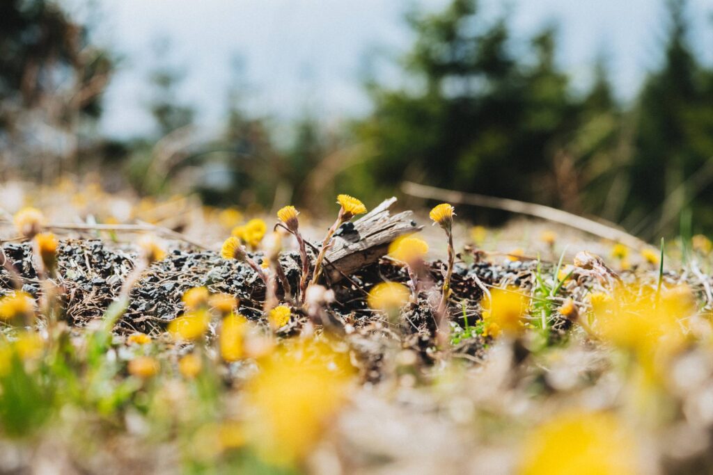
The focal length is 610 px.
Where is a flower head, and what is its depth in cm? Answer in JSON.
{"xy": [506, 309], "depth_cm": 30.2}
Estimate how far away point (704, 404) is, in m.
0.207
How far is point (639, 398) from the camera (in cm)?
20.7
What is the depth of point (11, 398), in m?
0.254
